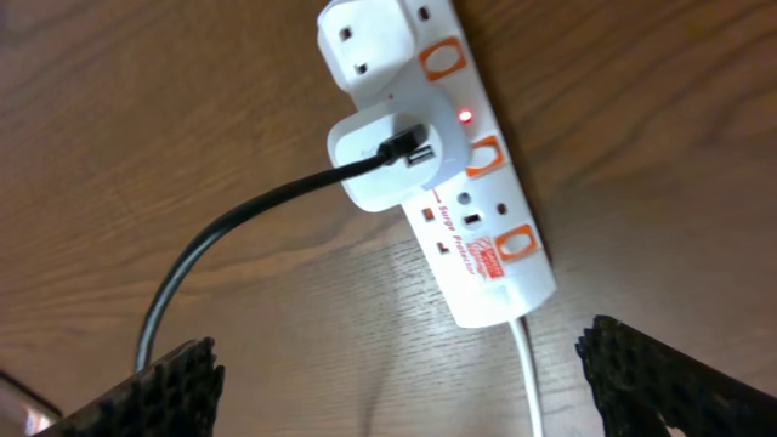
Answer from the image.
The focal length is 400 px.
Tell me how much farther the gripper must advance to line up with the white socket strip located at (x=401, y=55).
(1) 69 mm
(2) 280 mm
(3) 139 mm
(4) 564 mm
(3) 139 mm

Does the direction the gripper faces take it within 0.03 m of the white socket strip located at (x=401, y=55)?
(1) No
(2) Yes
(1) No

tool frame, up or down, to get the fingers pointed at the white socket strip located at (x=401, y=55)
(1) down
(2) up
(2) up

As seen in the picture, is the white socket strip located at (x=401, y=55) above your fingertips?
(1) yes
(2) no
(1) yes

